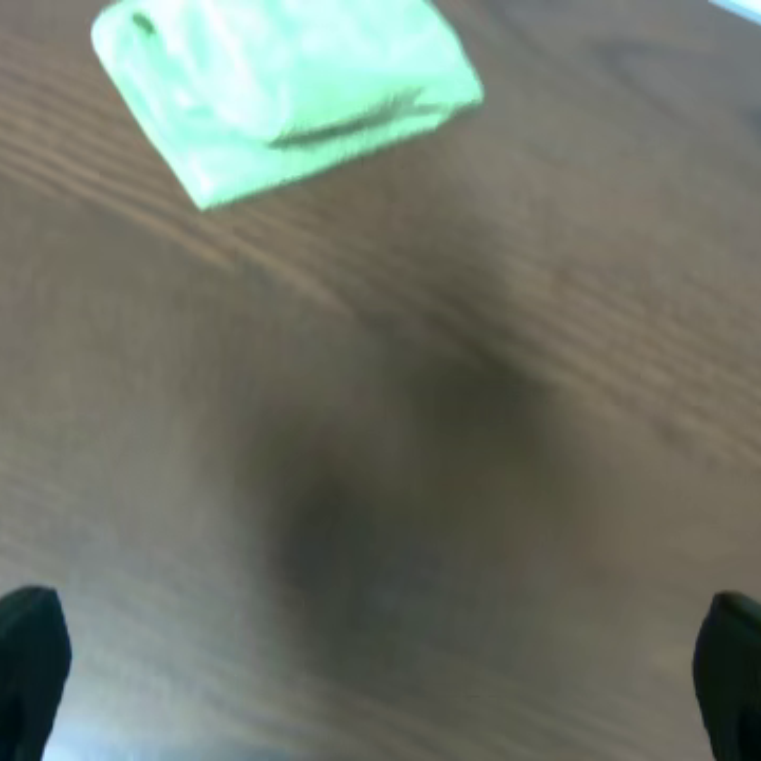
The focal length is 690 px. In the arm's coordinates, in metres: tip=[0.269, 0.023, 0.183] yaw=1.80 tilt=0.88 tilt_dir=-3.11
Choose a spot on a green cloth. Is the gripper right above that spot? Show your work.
Green cloth: pixel (273, 85)
Spot straight below the gripper: (257, 651)
Error right in the image ≈ -0.015 m (measured in the arm's xy plane; from this camera angle, the point appears right of the landing spot)
Error up in the image ≈ 0.240 m
Image right, in the arm's axes = (cos(yaw), sin(yaw)) = (cos(1.80), sin(1.80)) = (-0.227, 0.974)
Image up, in the arm's axes = (-sin(yaw), cos(yaw)) = (-0.974, -0.227)
Move = error right · image right + error up · image up = -0.015 · (-0.227, 0.974) + 0.240 · (-0.974, -0.227) = (-0.230, -0.069) m
Target = tip + move = (0.269, 0.023) + (-0.230, -0.069) = (0.039, -0.046) m
Distance to move = √((-0.230)² + (-0.069)²) = 0.240 m
Lined up (within 0.02 m)? 0.240 ≥ 0.02, so no
